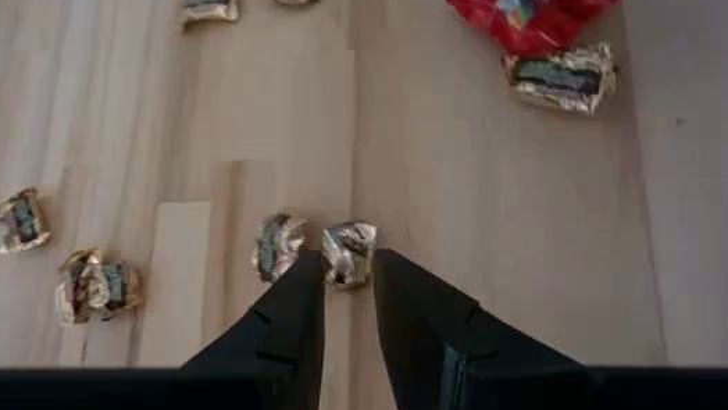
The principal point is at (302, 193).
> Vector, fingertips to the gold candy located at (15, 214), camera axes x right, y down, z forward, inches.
(-8.6, -0.1, 8.5)
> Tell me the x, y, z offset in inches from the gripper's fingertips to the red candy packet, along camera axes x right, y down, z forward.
(4.1, -4.0, 4.3)
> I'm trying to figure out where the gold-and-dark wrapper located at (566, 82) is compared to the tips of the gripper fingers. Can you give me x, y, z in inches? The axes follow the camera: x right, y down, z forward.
(4.6, -2.8, 4.1)
